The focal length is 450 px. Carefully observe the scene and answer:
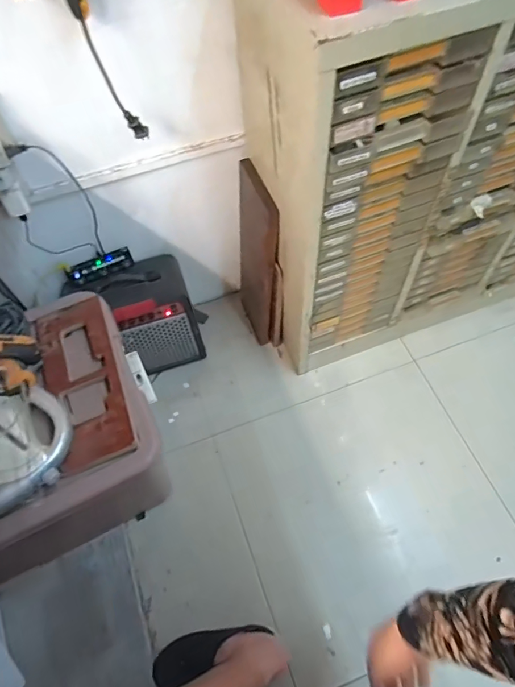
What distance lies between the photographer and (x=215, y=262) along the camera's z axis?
4.306ft

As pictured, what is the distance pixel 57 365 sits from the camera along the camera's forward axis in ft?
2.934

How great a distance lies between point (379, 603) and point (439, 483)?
1.023 ft

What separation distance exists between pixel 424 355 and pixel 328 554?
59.1cm

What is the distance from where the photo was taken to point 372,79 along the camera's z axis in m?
0.584

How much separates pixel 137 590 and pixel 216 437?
389 millimetres

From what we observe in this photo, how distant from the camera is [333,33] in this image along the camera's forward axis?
520mm

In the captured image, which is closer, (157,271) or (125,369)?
(125,369)

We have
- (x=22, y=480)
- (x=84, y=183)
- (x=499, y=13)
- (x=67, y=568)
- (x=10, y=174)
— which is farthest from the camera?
(x=67, y=568)

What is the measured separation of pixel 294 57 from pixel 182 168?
490 mm

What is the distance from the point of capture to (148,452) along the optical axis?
0.808 meters

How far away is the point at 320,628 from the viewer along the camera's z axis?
38.64 inches

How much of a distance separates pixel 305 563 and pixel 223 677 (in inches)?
12.86

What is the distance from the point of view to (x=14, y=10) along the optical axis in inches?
28.05

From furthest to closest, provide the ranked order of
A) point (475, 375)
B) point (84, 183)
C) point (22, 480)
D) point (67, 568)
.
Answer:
point (475, 375) > point (67, 568) > point (84, 183) > point (22, 480)

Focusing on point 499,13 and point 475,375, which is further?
point 475,375

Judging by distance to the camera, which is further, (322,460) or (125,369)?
(322,460)

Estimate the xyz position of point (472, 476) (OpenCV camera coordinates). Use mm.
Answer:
(530, 327, 1114)

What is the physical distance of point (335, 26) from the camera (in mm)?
525

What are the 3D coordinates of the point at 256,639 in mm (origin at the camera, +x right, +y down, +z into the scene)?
(-3, 556, 849)

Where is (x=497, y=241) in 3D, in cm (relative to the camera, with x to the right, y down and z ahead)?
(55.7, -23.6, 105.1)

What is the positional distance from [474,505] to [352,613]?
0.385m

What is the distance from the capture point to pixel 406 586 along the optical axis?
1.018m
